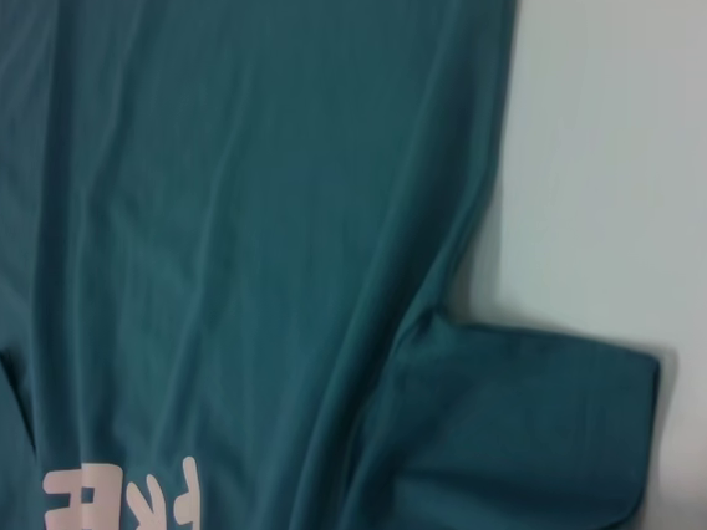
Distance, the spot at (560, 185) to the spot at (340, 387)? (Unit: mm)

109 mm.

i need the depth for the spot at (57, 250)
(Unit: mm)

479 mm.

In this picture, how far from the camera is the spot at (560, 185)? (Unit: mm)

249 mm.

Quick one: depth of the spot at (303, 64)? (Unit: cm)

34.0 cm.

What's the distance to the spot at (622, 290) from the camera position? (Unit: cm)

22.9 cm.

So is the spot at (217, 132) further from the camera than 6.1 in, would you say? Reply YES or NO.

YES.

